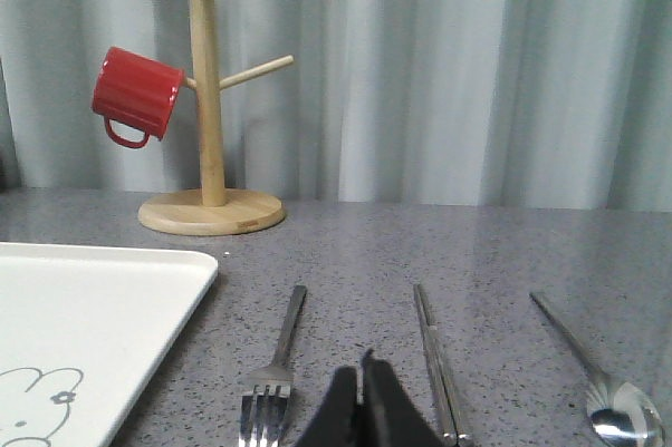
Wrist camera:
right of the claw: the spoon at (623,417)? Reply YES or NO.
YES
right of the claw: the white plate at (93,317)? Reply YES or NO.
NO
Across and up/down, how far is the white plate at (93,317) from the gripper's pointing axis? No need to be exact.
left by 18 centimeters and down by 10 centimeters
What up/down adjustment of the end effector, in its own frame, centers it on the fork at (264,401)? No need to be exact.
down by 10 centimeters
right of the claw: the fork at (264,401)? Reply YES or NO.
NO
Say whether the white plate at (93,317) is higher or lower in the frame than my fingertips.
higher
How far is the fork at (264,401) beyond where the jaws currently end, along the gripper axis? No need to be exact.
approx. 14 centimeters
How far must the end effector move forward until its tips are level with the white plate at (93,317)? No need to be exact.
approx. 23 centimeters
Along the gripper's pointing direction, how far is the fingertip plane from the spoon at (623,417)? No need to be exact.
approx. 14 centimeters
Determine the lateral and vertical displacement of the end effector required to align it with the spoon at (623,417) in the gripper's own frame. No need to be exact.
right by 13 centimeters and down by 11 centimeters
